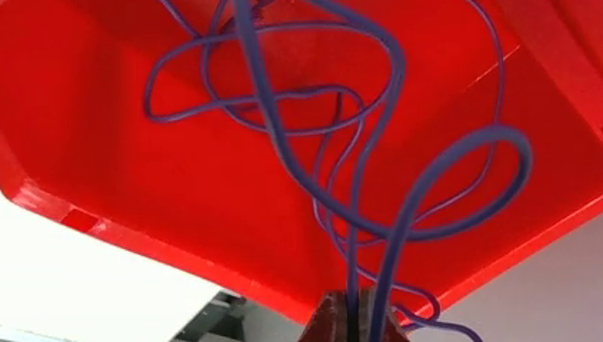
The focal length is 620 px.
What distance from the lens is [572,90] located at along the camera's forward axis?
0.153 meters

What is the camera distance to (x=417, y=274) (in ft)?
0.707

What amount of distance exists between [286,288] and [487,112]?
100mm

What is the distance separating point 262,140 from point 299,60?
33mm

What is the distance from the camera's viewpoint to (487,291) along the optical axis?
0.843 ft

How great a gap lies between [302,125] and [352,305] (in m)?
0.120

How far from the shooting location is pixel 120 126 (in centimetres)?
18.3

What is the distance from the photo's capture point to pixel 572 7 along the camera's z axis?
13.8 centimetres

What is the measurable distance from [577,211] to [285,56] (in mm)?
111

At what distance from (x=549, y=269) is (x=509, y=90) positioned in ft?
0.245

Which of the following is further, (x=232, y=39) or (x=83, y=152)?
(x=232, y=39)

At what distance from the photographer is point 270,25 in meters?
0.211

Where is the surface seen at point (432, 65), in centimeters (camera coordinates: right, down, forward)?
(4.9, -3.9, 22.9)

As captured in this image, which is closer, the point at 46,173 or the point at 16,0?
the point at 46,173

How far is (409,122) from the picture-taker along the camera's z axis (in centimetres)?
24.4

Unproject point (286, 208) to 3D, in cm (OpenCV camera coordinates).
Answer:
(-0.5, 1.3, 21.9)

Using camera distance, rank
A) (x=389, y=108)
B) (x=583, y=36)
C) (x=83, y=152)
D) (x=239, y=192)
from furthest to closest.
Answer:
1. (x=389, y=108)
2. (x=239, y=192)
3. (x=83, y=152)
4. (x=583, y=36)

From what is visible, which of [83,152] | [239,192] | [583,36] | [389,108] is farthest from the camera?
[389,108]

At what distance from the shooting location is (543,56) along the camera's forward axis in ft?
0.475

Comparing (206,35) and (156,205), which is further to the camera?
(206,35)

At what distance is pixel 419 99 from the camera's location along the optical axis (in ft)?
0.782

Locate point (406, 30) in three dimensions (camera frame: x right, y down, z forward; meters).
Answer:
(0.037, -0.049, 0.219)

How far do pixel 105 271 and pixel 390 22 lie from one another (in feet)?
0.557
